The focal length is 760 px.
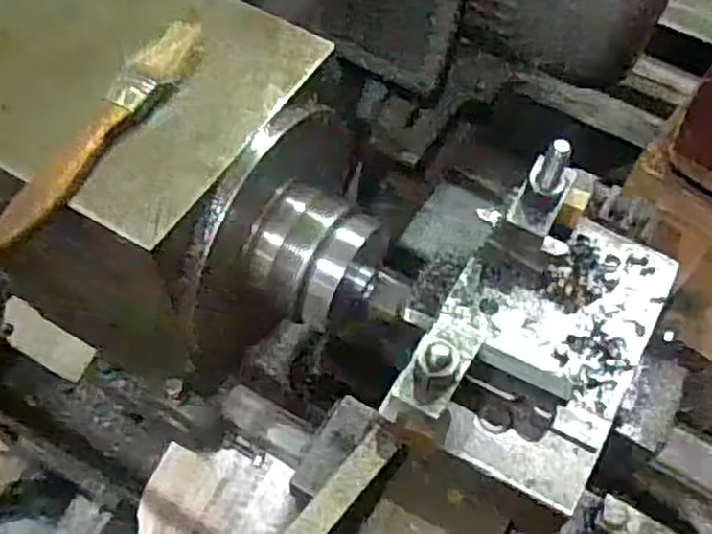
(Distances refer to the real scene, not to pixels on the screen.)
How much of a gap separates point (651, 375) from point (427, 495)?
0.572 ft

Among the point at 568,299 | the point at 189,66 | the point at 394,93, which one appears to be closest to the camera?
the point at 189,66

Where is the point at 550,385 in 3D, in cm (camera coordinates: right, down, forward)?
(10.3, 6.3, 39.4)

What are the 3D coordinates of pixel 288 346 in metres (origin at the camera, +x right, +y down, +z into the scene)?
(-0.046, 0.056, 0.529)

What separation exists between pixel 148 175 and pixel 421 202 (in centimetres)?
42.0

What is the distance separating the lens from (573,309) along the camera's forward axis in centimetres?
43.7

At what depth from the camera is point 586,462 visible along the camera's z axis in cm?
39.0

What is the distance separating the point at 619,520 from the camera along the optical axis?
416 mm

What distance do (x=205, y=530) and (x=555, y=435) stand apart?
29.2cm

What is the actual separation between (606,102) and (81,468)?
2.033 ft

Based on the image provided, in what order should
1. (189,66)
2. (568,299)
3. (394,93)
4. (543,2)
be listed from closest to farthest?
(189,66) < (568,299) < (543,2) < (394,93)

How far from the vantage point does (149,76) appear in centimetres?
37.9

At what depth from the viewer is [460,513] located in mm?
415

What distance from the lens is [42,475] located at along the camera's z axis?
0.632 metres

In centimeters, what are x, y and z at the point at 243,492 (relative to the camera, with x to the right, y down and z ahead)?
(-8.1, 16.4, 54.8)

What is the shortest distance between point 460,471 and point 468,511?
0.074 feet

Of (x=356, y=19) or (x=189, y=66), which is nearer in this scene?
(x=189, y=66)

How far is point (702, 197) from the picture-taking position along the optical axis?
0.530 metres

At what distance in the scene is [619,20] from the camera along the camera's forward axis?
559mm

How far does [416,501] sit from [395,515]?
14 millimetres

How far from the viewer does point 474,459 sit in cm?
38.7

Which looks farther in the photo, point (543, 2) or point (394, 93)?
point (394, 93)

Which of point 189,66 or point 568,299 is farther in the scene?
point 568,299
